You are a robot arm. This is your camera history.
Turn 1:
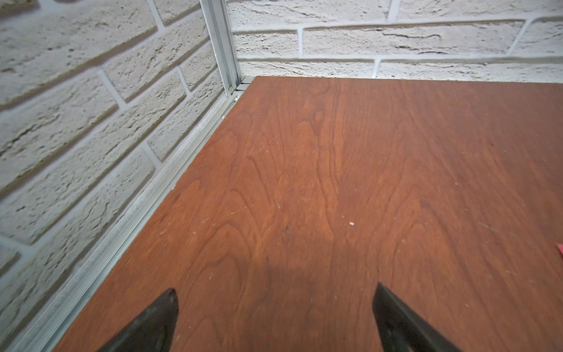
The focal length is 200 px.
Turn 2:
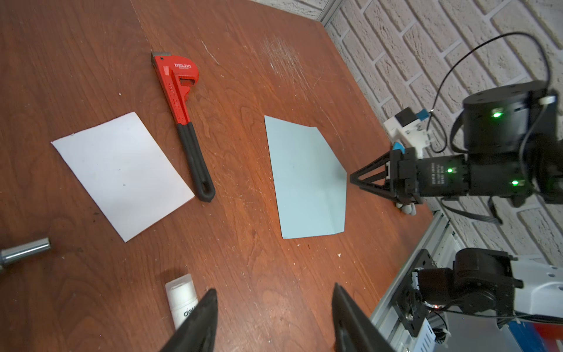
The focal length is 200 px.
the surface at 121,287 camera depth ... 7.8 in
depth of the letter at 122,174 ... 9.0 in
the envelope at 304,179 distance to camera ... 14.8 in
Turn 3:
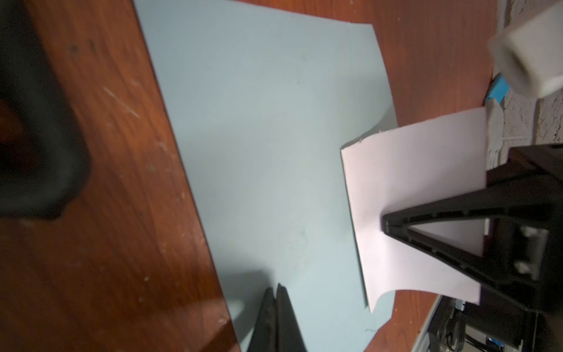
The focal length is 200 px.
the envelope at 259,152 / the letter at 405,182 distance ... 4.2 in
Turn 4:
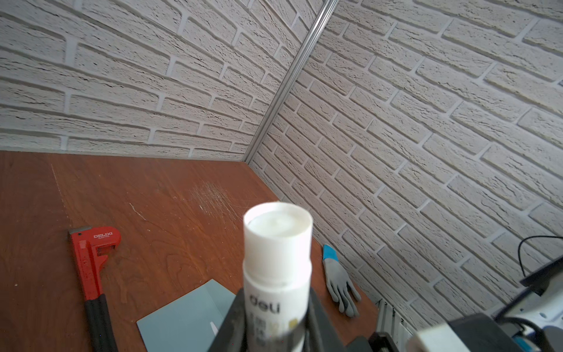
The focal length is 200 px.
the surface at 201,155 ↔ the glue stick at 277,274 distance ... 29.5 in
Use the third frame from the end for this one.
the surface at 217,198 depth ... 11.0 in
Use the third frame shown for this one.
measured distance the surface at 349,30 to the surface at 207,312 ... 6.3 in
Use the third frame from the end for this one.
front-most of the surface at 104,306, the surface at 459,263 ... The surface at 104,306
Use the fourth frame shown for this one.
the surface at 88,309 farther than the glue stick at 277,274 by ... 7.5 in
